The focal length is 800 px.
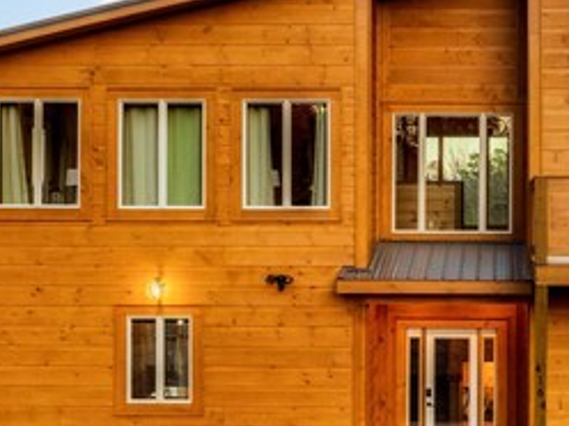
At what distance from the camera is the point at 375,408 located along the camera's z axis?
11.4 meters

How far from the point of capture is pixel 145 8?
10.6 m

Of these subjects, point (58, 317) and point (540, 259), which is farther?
point (58, 317)

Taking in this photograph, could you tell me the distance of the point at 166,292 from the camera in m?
10.8

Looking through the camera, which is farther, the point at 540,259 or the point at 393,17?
the point at 393,17

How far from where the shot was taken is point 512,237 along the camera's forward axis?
446 inches

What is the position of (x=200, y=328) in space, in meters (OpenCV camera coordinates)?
(-1.06, 1.51, 10.72)

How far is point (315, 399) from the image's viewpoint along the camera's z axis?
1045 cm

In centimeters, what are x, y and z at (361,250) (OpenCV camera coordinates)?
(103, 49, 1049)

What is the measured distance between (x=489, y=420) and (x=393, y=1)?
20.6ft

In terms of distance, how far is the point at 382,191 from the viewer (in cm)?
1166

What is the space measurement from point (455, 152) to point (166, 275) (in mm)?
4462

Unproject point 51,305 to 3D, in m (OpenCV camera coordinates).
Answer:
(-3.03, 1.22, 11.09)

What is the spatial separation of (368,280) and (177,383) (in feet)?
9.58

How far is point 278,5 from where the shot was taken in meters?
10.6

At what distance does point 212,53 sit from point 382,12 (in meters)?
2.61

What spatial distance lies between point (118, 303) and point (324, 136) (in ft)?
11.5

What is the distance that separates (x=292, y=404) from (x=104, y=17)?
219 inches

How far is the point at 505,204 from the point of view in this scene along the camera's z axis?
11453mm

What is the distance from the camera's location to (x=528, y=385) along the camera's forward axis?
1066 cm
